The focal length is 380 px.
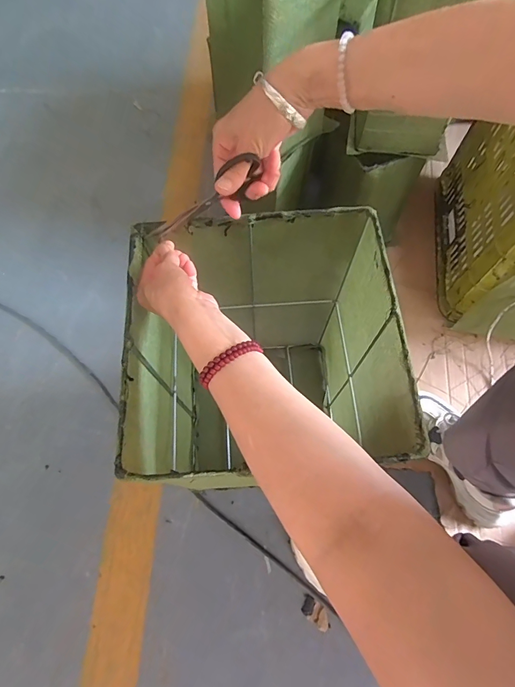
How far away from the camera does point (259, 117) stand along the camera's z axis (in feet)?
1.116

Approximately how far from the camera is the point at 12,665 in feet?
2.034

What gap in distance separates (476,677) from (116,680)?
670mm

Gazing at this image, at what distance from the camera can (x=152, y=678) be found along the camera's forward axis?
0.610m

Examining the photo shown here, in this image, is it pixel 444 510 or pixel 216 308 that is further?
pixel 444 510

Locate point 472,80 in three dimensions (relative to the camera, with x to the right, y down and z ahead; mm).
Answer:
(149, -182, 266)

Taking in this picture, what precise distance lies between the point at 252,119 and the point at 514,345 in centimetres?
73.0

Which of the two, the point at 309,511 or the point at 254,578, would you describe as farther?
the point at 254,578

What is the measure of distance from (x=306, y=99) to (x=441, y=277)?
0.641 m

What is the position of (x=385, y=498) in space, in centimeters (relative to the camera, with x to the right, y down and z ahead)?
(8.5, 10.3, 25.6)

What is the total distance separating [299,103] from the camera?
332mm

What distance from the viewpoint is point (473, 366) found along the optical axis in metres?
0.787

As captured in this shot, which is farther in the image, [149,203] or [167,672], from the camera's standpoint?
[149,203]

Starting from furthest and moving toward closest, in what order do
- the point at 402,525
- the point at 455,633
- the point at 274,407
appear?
the point at 274,407 > the point at 402,525 > the point at 455,633

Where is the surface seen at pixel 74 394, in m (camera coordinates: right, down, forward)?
(-0.378, 0.106, 0.792)

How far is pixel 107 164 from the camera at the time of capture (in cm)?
99.9

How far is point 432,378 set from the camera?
783 mm

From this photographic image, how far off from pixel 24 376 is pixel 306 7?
80.8cm

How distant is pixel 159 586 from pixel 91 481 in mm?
220

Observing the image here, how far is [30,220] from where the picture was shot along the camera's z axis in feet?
3.098

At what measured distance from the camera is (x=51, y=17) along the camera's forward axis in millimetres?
1223

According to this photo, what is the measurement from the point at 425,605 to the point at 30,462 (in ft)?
2.503

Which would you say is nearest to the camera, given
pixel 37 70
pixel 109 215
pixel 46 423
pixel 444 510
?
pixel 444 510
